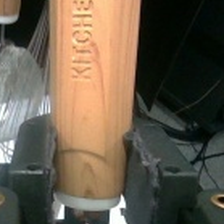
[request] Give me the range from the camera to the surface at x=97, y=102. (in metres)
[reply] Approx. 0.093 metres.
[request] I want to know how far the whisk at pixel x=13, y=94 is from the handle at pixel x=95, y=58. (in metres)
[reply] Approx. 0.118 metres.
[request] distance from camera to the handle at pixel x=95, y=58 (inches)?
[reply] Approx. 3.6 inches.
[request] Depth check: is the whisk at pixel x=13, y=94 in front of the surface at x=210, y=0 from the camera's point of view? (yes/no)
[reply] Yes.
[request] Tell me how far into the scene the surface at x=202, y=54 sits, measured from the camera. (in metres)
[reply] Approx. 1.639 metres.
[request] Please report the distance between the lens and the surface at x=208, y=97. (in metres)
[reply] Approx. 1.664 metres.
